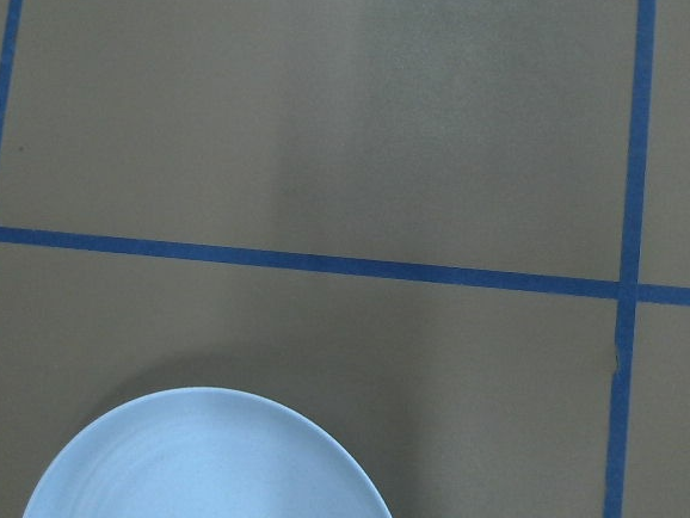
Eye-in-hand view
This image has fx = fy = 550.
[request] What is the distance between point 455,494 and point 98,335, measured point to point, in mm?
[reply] About 239 mm.
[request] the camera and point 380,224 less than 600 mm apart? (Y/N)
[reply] Y
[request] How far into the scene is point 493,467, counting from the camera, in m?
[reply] Depth: 0.319 m.
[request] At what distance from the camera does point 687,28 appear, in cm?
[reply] 31.5 cm from the camera.
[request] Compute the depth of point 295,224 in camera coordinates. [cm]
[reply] I'd estimate 33.8 cm.
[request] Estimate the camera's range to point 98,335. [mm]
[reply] Roughly 350 mm.
